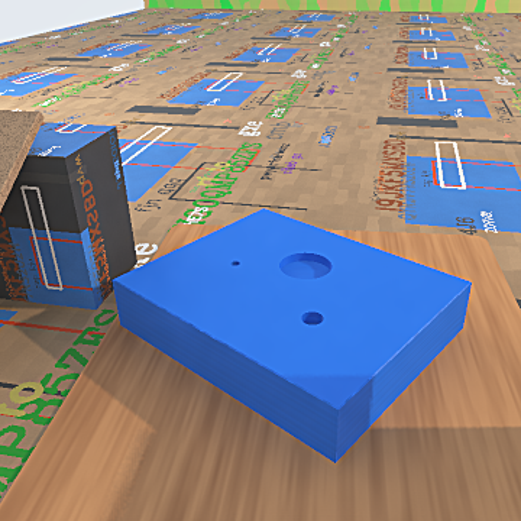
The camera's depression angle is 30 degrees.
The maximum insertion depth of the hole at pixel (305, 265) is 0.5 cm.
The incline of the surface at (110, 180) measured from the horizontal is 90 degrees.
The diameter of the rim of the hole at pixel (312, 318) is 1.0 cm.
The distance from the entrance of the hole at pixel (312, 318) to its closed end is 0.6 cm.
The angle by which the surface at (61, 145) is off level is 0 degrees.
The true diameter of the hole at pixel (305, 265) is 2.6 cm.
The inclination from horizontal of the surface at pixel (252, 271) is 0 degrees.
